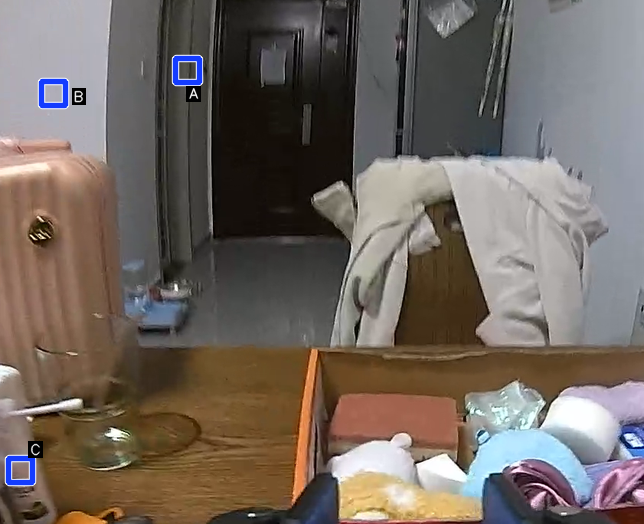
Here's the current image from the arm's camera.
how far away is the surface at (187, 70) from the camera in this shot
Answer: The picture puts the surface at (187, 70) at a depth of 4.01 m.
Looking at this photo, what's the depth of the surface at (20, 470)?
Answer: In camera coordinates, the surface at (20, 470) has a depth of 0.33 m.
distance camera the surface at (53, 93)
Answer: The picture puts the surface at (53, 93) at a depth of 2.48 m.
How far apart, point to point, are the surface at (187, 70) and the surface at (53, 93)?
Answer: Between the surface at (187, 70) and the surface at (53, 93), the distance is 1.67 m.
